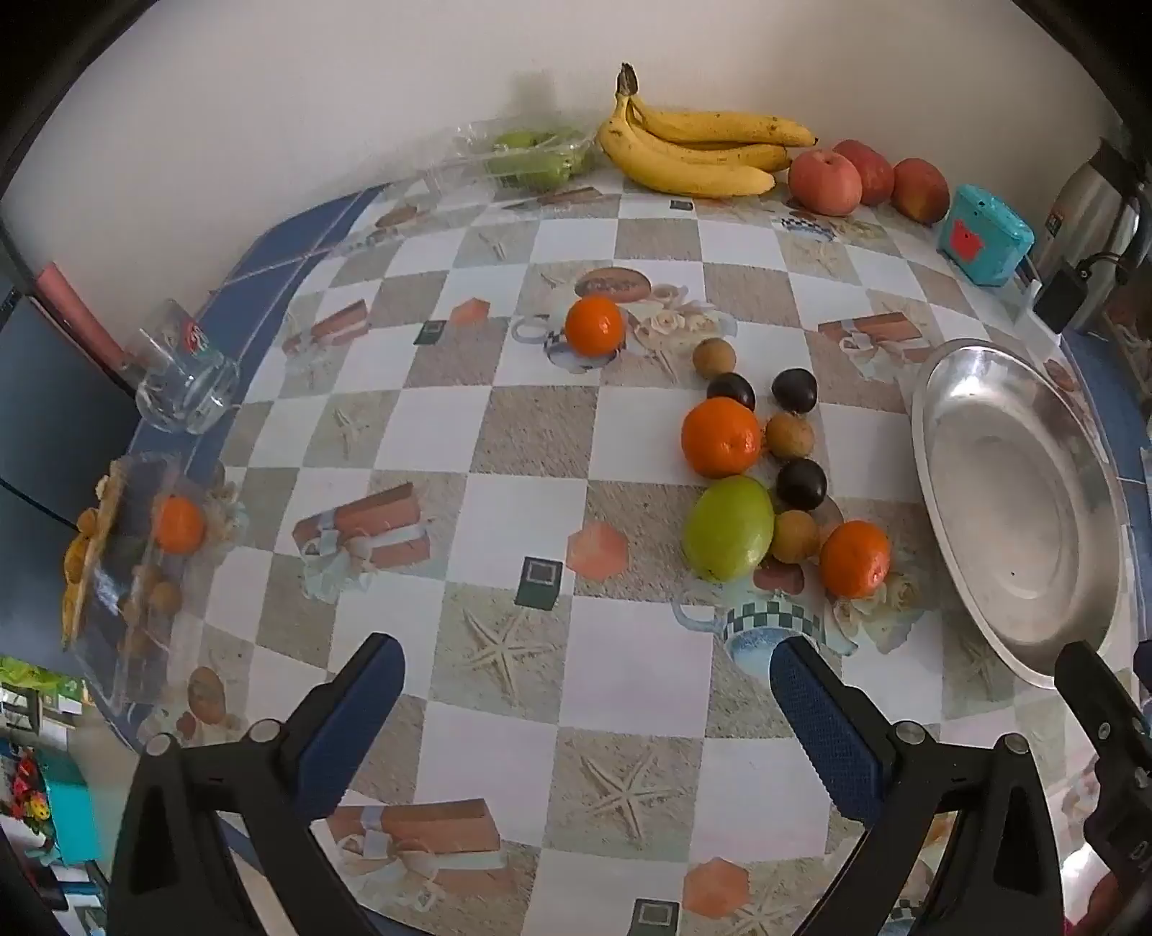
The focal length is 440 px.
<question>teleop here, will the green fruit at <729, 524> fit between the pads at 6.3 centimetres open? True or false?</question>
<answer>true</answer>
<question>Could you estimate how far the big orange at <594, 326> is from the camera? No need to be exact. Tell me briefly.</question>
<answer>Around 24 centimetres.</answer>
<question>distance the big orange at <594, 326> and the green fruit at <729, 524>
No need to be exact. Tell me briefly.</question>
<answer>Looks like 14 centimetres.</answer>
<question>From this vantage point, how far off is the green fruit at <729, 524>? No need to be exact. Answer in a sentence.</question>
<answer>I'd say 18 centimetres.</answer>
